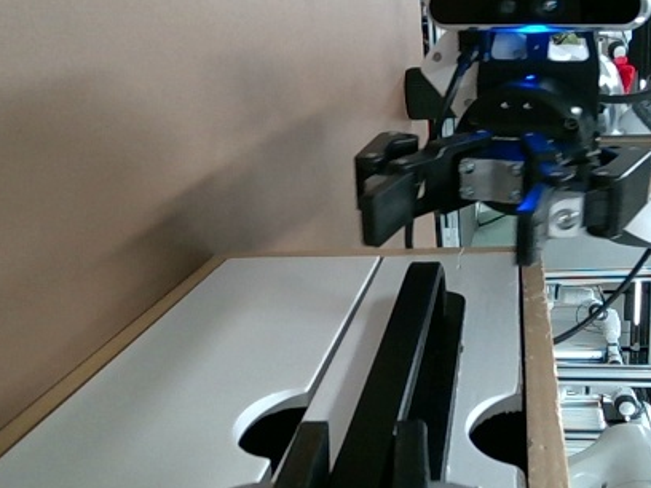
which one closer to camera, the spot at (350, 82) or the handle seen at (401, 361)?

Going with the handle seen at (401, 361).

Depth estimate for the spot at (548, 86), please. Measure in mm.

It's roughly 313 mm from the lens.

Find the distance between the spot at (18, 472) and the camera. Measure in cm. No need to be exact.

The camera is 24 cm from the spot at (18, 472).

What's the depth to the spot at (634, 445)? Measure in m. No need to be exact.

Approximately 0.80 m.

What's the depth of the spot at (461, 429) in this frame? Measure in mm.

Roughly 217 mm from the viewpoint.

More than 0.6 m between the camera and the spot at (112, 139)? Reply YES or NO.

NO.

